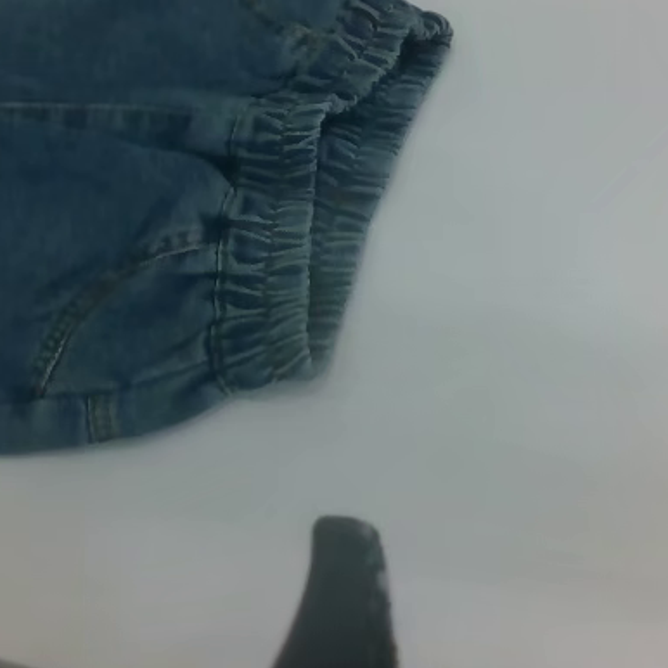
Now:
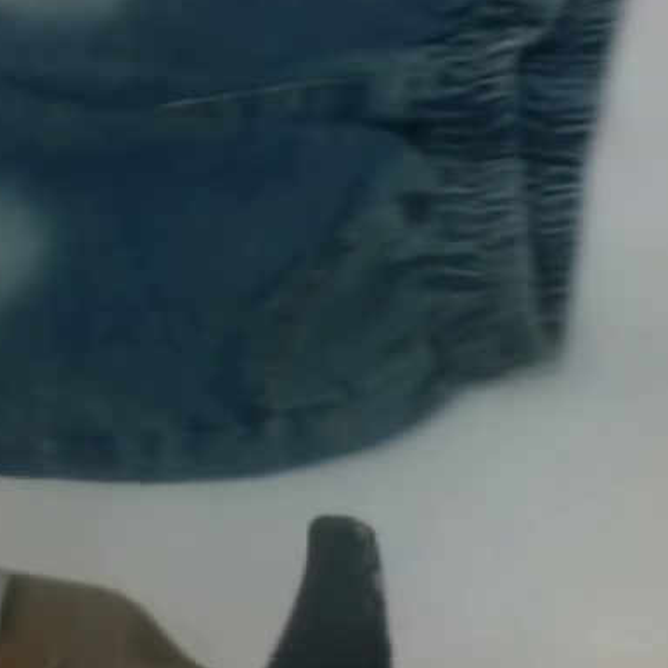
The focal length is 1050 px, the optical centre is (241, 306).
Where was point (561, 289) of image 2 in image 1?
[332, 320]
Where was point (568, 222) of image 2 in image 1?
[347, 265]
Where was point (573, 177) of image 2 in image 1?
[357, 228]
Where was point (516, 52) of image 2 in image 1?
[326, 115]
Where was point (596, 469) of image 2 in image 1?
[337, 482]
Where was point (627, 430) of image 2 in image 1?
[370, 450]
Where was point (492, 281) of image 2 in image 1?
[272, 304]
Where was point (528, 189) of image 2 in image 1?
[316, 231]
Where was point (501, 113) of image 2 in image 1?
[304, 163]
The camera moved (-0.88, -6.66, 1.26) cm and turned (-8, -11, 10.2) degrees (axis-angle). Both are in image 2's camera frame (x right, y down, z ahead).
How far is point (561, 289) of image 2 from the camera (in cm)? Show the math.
Same point in image 1: (332, 320)
Lens distortion: small
Without the rotation = (332, 320) rotated by (8, 11, -10.2) degrees = (530, 135)
Disparity in y = 135 - 289 = -154 px
Pixels from centre = 135 - 306 = -171 px
Depth = (focal length * move down - pixels from centre * move ahead) / disparity = (1050 * (-6.66) - (-171) * 1.26) / (-154) = (-6993 - (-215.46)) / (-154) = -6777.54 / (-154) = 44.0 cm
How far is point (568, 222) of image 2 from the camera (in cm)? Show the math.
Same point in image 1: (347, 265)
Lens distortion: small
Without the rotation = (347, 265) rotated by (8, 11, -10.2) degrees = (537, 74)
Disparity in y = 74 - 222 = -148 px
Pixels from centre = 74 - 306 = -232 px
Depth = (focal length * move down - pixels from centre * move ahead) / disparity = (1050 * (-6.66) - (-232) * 1.26) / (-148) = (-6993 - (-292.32)) / (-148) = -6700.68 / (-148) = 45.3 cm
